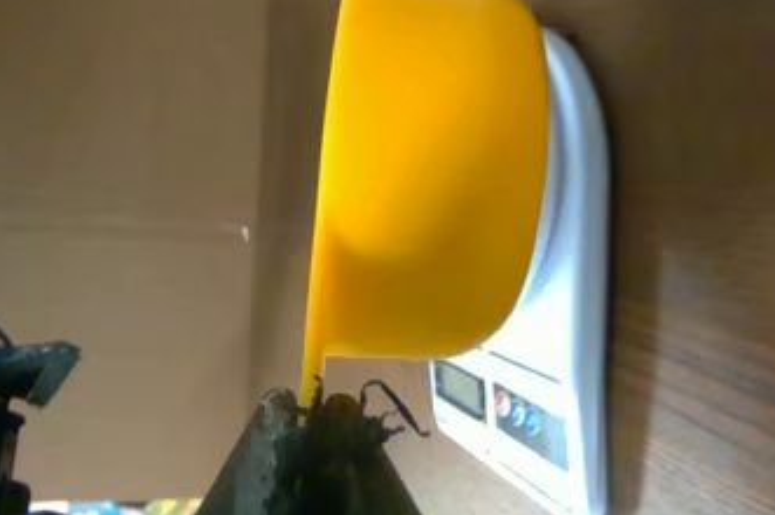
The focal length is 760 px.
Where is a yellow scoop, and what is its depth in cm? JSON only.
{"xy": [436, 101], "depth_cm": 9.7}
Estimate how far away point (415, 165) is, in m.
0.095
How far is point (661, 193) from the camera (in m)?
0.294
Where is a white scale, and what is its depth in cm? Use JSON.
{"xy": [520, 389], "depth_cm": 34.8}
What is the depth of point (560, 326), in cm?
31.6
